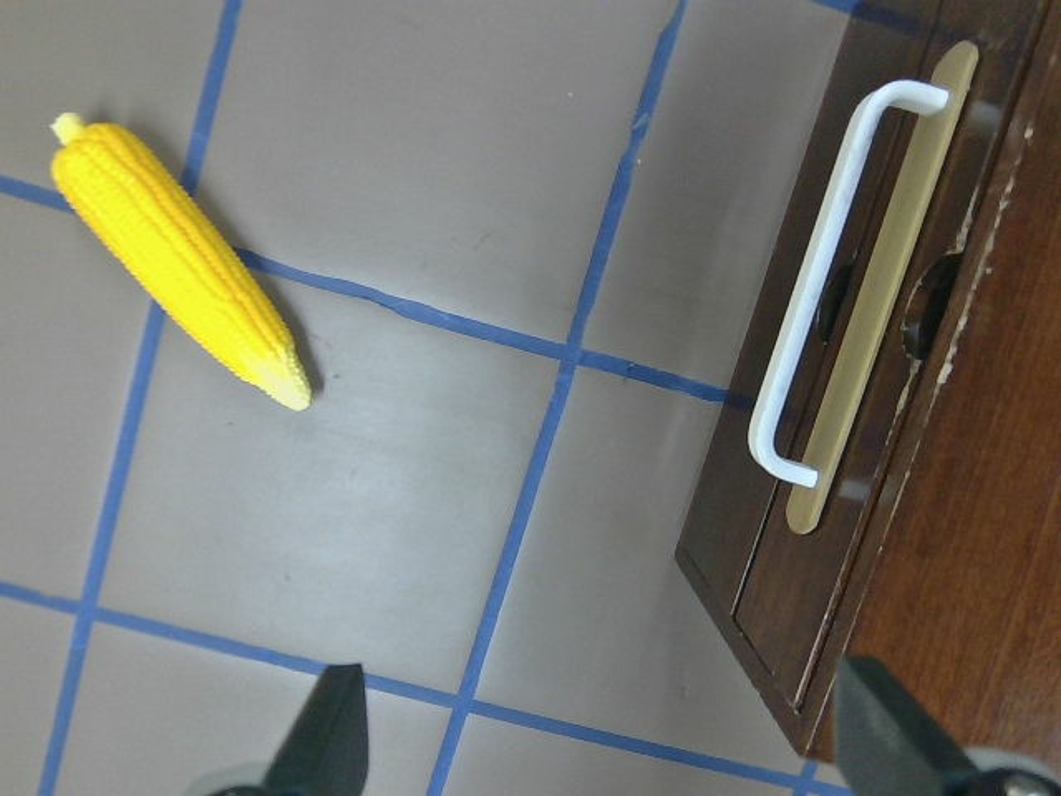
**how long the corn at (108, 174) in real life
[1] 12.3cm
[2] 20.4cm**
[2] 20.4cm

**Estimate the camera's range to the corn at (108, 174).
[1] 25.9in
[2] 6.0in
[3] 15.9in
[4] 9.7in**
[3] 15.9in

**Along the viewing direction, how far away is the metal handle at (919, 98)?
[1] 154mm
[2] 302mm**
[2] 302mm

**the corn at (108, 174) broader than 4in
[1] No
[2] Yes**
[1] No

